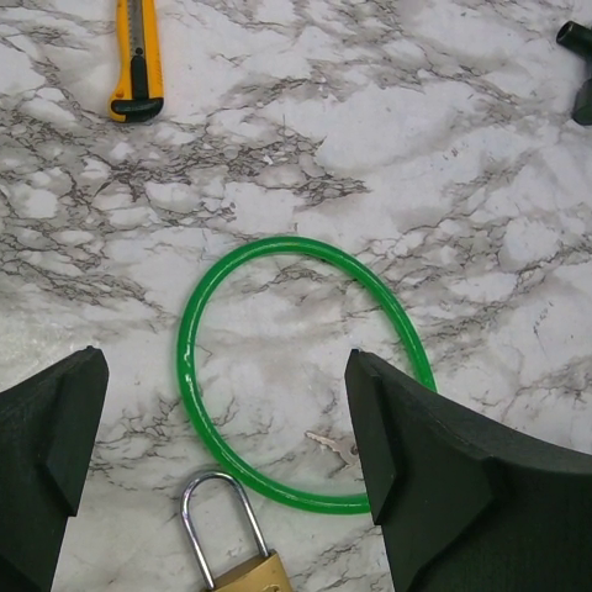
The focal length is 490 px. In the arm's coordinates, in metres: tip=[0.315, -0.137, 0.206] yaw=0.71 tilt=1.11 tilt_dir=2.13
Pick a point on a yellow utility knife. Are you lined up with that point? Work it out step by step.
Yellow utility knife: pixel (137, 99)
Where the gripper would land if lowered straight down: (152, 386)
Offset right in the image ≈ -0.022 m
Offset up in the image ≈ 0.200 m
Image right, in the arm's axes = (cos(yaw), sin(yaw)) = (cos(0.71), sin(0.71)) = (0.758, 0.652)
Image up, in the arm's axes = (-sin(yaw), cos(yaw)) = (-0.652, 0.758)
Move = offset right * image right + offset up * image up = -0.022 * (0.758, 0.652) + 0.200 * (-0.652, 0.758) = (-0.147, 0.137) m
Goal = tip + move = (0.315, -0.137) + (-0.147, 0.137) = (0.168, 0.000) m
Length of the move = sqrt((-0.147)^2 + 0.137^2) = 0.201 m
Lined up (within 0.02 m)? 0.201 >= 0.02, so no
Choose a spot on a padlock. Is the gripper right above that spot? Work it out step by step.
Padlock: pixel (260, 574)
Where the gripper would land if lowered straight down: (152, 386)
Offset right in the image ≈ 0.074 m
Offset up in the image ≈ -0.121 m
Image right, in the arm's axes = (cos(yaw), sin(yaw)) = (cos(0.71), sin(0.71)) = (0.758, 0.652)
Image up, in the arm's axes = (-sin(yaw), cos(yaw)) = (-0.652, 0.758)
Move = offset right * image right + offset up * image up = 0.074 * (0.758, 0.652) + (-0.121) * (-0.652, 0.758) = (0.135, -0.043) m
Goal = tip + move = (0.315, -0.137) + (0.135, -0.043) = (0.450, -0.180) m
Length of the move = sqrt(0.135^2 + (-0.043)^2) = 0.142 m
Lined up (within 0.02 m)? 0.142 >= 0.02, so no
